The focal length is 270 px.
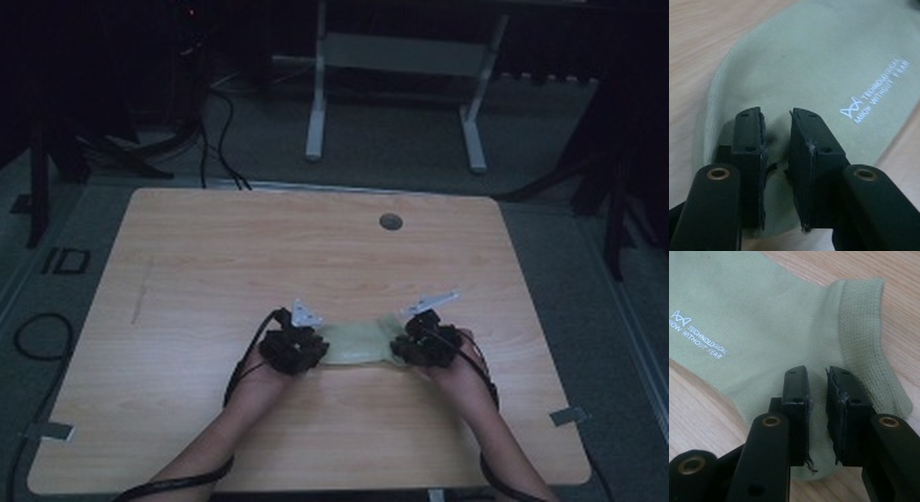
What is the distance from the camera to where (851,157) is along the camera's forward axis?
0.106 m

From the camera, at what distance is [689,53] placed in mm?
127

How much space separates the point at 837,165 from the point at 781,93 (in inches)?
1.78

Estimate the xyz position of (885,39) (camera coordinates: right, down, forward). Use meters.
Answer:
(0.044, -0.042, 0.142)

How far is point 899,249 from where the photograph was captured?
52mm

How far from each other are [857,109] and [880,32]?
0.173 feet

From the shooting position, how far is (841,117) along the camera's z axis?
0.367 feet

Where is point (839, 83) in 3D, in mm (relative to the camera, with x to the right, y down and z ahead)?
(19, -18, 122)

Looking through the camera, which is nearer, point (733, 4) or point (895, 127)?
point (895, 127)

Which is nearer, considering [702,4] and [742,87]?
[742,87]

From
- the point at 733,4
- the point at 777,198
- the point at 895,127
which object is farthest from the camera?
the point at 733,4

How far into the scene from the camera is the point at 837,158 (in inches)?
2.96

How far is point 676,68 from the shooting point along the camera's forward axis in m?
0.122

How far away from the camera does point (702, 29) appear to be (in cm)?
13.5

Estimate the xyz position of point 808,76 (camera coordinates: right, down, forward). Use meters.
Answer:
(0.006, -0.021, 0.120)

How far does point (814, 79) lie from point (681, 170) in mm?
66

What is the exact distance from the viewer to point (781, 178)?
0.095 meters

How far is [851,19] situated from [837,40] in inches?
0.75

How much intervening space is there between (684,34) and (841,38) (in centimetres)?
7.8

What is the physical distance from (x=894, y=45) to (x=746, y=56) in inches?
2.92

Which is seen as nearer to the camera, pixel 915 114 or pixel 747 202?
pixel 747 202

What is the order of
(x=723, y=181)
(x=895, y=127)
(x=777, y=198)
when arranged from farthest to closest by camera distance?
(x=895, y=127) > (x=777, y=198) > (x=723, y=181)

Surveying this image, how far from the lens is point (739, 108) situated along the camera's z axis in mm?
102
